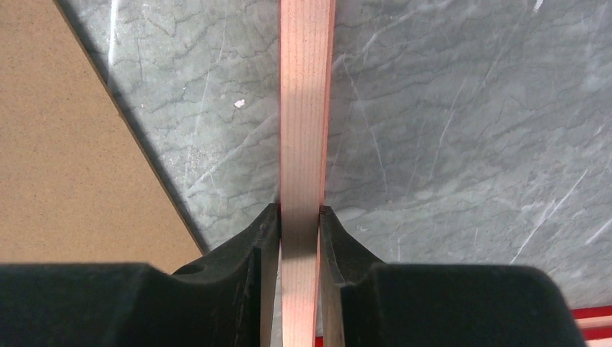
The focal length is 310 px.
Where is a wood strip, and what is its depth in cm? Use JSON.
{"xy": [307, 14], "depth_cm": 10.0}
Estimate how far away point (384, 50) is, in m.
0.128
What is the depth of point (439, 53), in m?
0.131
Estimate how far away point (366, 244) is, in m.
0.171
